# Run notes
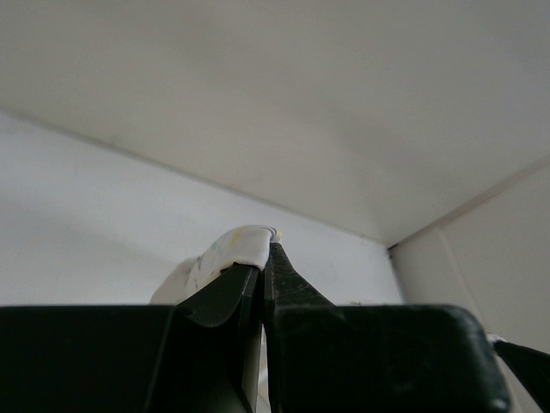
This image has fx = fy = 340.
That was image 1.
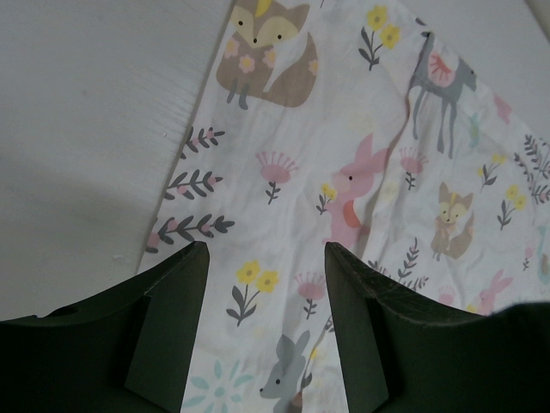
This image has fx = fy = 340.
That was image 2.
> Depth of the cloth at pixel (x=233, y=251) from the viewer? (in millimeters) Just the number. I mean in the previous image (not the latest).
126
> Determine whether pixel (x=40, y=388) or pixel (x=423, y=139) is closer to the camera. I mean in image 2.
pixel (x=40, y=388)
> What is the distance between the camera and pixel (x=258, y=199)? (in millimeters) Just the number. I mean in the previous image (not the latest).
723
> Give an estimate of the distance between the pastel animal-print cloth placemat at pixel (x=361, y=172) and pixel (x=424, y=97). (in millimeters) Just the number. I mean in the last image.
73
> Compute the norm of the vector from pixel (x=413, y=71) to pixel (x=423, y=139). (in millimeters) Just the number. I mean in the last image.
46
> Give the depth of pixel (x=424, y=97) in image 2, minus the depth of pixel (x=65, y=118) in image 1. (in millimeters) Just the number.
-267
